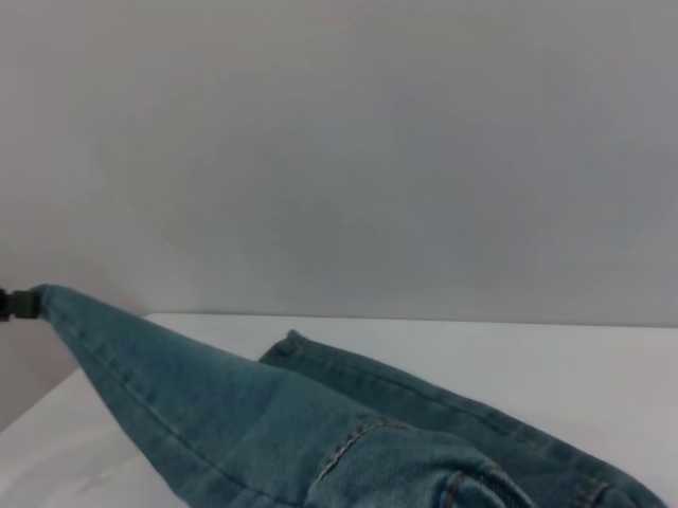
Where along the depth axis is the spot at column 567, row 246, counting from the camera? Answer: Estimated at 43.0 centimeters.
depth of the spot at column 345, row 96 Answer: About 45.0 centimeters from the camera.
Estimate the extra distance from the camera to the spot at column 194, row 225 compared with the spot at column 500, row 165. Answer: Approximately 26.1 centimeters.
Answer this for the image: the spot at column 204, row 103 closer to the camera than the spot at column 22, row 280? Answer yes or no. Answer: Yes
What's the as-the-crow-flies distance from the spot at column 194, row 225 to the spot at column 345, row 96? Answer: The distance is about 29.0 centimeters.
Give the depth of the spot at column 661, row 131 relative to the camera. Answer: Roughly 34.8 centimeters from the viewpoint.
